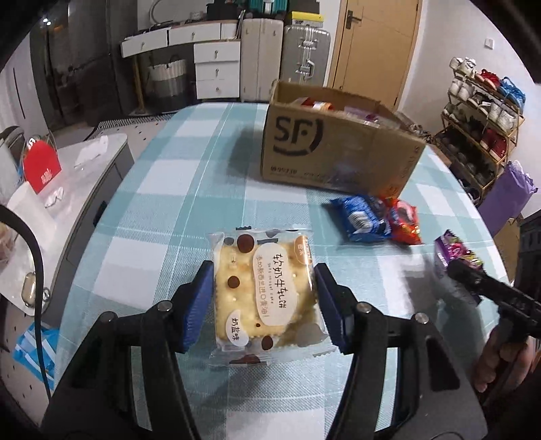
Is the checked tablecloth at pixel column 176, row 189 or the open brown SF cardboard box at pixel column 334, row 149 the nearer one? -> open brown SF cardboard box
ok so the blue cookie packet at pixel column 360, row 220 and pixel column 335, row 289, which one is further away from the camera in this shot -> blue cookie packet at pixel column 360, row 220
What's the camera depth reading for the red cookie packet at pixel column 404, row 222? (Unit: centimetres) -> 20.8
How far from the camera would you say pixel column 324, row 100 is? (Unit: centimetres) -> 31.1
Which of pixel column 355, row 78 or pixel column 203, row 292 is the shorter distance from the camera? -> pixel column 203, row 292
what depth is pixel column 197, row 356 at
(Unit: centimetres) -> 13.5
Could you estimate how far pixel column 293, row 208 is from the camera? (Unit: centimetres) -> 24.9
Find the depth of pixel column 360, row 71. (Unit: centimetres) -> 174.7
